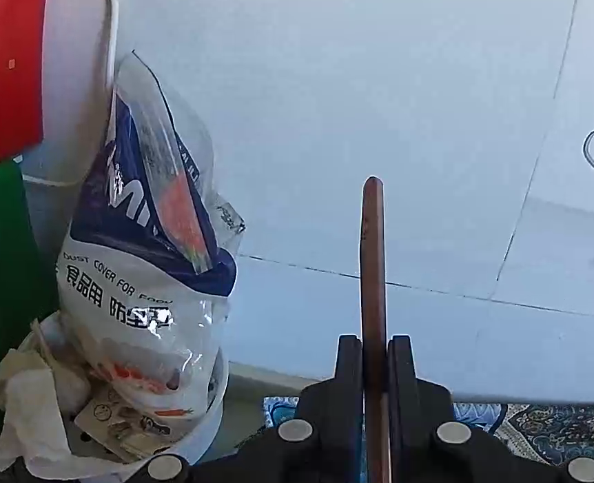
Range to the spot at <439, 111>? 265 mm.
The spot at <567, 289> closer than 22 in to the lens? yes
